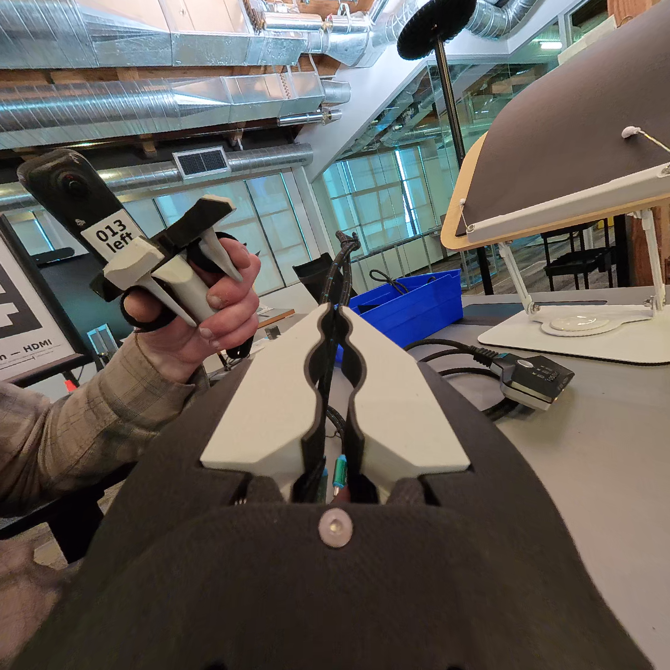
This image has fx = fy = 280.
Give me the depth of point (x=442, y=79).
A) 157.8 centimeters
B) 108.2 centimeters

A)

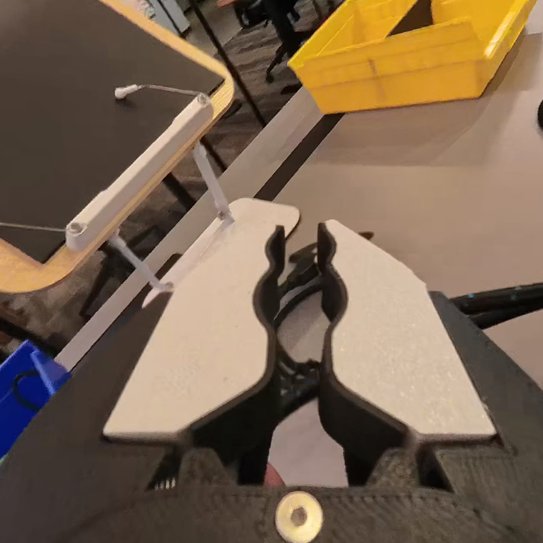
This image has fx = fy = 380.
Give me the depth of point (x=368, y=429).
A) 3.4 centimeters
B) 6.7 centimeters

B)

